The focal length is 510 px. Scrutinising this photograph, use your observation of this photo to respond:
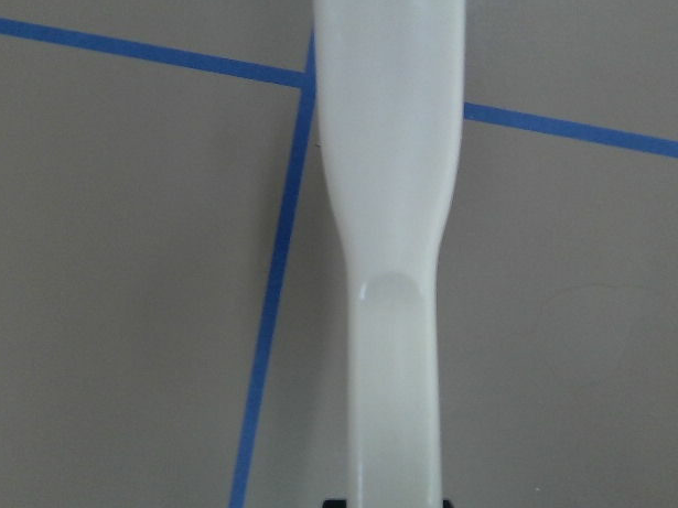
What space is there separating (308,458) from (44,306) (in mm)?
205

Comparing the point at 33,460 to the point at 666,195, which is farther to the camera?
the point at 33,460

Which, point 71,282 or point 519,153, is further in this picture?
point 71,282

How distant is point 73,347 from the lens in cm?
34.5

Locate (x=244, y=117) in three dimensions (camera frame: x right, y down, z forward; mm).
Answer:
(-61, -87, 326)

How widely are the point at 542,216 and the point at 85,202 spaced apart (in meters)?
0.297

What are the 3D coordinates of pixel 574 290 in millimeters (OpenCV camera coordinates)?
(152, 23, 327)

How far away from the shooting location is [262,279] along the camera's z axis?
0.336 metres

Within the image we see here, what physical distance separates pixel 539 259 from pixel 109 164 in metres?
0.285

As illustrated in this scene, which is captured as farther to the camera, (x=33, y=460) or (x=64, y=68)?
(x=33, y=460)

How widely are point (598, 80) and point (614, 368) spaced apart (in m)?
0.184

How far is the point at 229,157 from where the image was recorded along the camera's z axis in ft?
1.079

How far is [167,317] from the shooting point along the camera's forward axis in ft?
1.118

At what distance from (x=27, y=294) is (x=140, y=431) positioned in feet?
0.392

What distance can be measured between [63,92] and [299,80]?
153 mm

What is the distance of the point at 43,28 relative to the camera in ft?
1.071

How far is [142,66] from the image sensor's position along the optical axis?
0.326 metres

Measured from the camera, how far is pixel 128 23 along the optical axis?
0.324m

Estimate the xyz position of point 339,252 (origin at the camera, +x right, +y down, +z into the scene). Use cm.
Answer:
(0.0, -0.1, 33.3)

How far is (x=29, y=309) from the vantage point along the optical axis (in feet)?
1.130

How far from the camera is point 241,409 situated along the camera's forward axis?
1.131 feet
